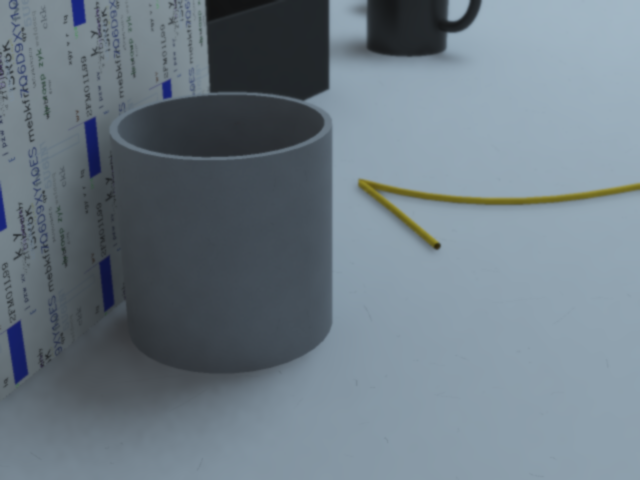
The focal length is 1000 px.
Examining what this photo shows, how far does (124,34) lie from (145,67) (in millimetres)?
22

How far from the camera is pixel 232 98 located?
423 mm

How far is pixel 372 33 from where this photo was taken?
84.6 centimetres

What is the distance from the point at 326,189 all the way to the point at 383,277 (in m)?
0.09

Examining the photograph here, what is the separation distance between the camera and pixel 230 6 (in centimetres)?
76.2

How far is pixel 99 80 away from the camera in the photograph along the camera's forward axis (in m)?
0.40

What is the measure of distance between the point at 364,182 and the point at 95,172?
0.640 feet

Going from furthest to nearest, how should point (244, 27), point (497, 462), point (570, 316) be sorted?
point (244, 27)
point (570, 316)
point (497, 462)

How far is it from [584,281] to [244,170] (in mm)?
184

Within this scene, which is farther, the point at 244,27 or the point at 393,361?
the point at 244,27

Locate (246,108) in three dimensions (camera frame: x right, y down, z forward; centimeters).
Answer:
(-3.1, -5.6, 42.5)

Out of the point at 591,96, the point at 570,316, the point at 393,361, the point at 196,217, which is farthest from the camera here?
the point at 591,96

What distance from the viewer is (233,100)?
42.4 cm

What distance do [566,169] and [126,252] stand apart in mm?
301

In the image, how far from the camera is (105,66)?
39.7cm

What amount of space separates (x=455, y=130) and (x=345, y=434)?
34.7 centimetres

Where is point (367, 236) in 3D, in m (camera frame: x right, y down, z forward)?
(0.024, -0.002, 0.500)

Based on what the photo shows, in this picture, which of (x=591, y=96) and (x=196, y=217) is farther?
(x=591, y=96)

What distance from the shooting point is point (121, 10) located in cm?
40.2

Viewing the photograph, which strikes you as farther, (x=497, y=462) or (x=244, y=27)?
(x=244, y=27)

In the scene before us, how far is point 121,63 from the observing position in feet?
1.34

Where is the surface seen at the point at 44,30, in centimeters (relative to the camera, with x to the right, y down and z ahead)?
(-9.9, -7.5, 35.7)

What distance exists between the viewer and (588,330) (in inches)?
16.22
